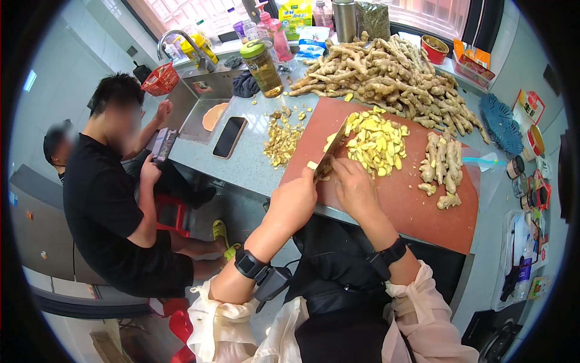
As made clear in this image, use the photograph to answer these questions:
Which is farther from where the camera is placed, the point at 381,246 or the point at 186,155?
the point at 186,155

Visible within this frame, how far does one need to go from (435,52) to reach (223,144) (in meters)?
0.85

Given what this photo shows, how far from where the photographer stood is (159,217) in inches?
56.16

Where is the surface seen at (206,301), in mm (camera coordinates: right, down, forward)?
(-136, 199, 225)

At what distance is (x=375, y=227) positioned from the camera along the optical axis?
0.32 m

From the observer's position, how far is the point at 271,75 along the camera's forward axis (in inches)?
20.27

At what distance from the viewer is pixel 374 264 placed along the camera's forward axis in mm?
290

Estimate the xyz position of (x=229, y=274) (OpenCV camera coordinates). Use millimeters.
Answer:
(-98, 156, 257)

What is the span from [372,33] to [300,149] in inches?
21.57

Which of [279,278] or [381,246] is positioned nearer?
[279,278]

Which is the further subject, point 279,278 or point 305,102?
point 305,102

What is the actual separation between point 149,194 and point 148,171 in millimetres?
100

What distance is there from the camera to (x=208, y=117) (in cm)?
87.3

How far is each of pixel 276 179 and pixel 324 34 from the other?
1.953ft

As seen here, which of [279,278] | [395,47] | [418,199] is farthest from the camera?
[395,47]

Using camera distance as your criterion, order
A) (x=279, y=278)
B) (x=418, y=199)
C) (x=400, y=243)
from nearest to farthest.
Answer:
1. (x=279, y=278)
2. (x=400, y=243)
3. (x=418, y=199)

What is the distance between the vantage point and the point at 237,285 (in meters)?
0.25

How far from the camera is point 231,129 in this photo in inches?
22.44

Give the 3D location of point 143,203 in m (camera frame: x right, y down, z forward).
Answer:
(-0.499, 0.089, 0.474)

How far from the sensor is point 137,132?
58.3cm

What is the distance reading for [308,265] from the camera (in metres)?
0.55

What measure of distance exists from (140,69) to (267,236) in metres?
1.66

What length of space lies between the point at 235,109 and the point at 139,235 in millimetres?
545
